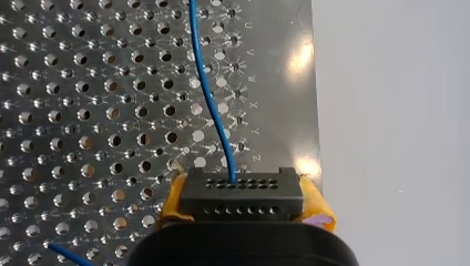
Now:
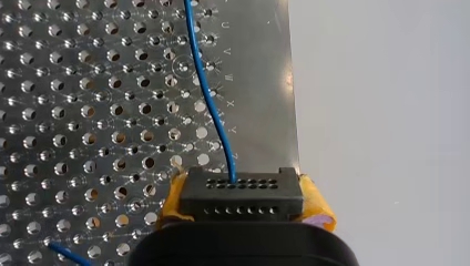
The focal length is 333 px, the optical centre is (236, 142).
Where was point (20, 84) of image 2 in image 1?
[45, 86]
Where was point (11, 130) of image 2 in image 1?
[38, 132]
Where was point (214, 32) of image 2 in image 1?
[237, 33]
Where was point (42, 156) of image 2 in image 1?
[69, 158]
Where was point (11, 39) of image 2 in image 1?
[35, 40]
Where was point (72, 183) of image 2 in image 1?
[99, 184]
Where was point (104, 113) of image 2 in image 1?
[129, 115]
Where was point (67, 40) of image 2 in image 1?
[90, 41]
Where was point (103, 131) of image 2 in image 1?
[128, 133]
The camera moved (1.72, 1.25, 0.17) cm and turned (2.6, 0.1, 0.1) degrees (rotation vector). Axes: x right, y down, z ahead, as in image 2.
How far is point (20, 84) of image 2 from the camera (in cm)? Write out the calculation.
In image 1: (45, 86)
Lens distortion: small
Corrected for the turn = (45, 86) rotated by (-2.6, -0.1, -0.1) degrees = (45, 102)
Shift in x = 45 - 20 = 25 px
Pixels from centre = 45 - 236 = -191 px
Depth = (focal length × move right - pixels from centre × move ahead) / shift = (333 × 1.72 - (-191) × 0.17) / 25 = (572.76 - (-32.47)) / 25 = 605.23 / 25 = 24.2 cm
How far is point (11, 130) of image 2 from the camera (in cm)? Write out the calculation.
In image 1: (38, 132)
Lens distortion: small
Corrected for the turn = (38, 132) rotated by (-2.6, -0.1, -0.1) degrees = (37, 147)
Shift in x = 37 - 11 = 26 px
Pixels from centre = 37 - 236 = -199 px
Depth = (focal length × move right - pixels from centre × move ahead) / shift = (333 × 1.72 - (-199) × 0.17) / 26 = (572.76 - (-33.83)) / 26 = 606.59 / 26 = 23.3 cm
